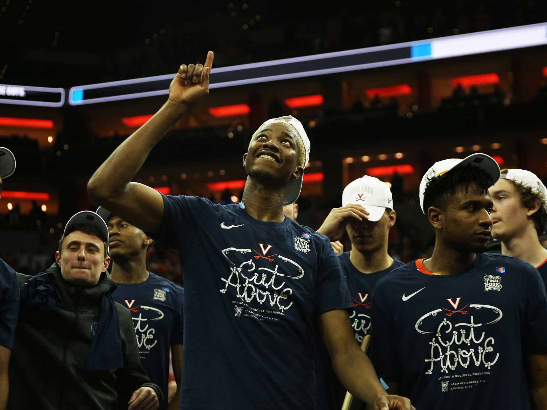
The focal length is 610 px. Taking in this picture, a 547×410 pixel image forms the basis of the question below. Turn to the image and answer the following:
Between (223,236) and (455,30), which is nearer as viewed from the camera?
(223,236)

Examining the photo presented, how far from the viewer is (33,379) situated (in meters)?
3.18

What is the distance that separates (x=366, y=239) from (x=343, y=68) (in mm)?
19225

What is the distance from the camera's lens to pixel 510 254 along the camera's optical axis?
3.55 m

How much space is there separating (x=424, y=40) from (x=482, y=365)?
66.9ft

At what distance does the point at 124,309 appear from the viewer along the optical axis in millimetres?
3836

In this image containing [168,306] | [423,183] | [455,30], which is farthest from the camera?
[455,30]

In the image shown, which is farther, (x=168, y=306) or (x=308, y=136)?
(x=308, y=136)

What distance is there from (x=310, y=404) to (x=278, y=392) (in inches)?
7.0

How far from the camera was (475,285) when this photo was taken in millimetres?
2718

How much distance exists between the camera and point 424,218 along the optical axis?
720 inches

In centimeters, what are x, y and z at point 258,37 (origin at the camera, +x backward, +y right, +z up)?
(-2788, -67, 772)

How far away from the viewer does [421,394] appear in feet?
8.64

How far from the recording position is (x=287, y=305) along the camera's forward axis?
2.51 meters

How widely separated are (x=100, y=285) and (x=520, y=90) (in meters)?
22.3

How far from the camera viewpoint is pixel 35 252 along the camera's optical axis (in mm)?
21319

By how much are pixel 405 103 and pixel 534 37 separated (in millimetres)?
5924

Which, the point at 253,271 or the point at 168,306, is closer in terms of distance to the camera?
the point at 253,271

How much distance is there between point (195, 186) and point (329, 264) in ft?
79.7

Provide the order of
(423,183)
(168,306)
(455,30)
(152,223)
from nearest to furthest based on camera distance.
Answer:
(152,223)
(423,183)
(168,306)
(455,30)

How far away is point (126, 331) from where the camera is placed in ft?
12.1

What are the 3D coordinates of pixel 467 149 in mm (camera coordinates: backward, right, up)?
(-22213, 7084, 2018)

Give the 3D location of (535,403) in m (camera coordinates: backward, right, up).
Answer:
(-2.62, 1.12, -0.85)
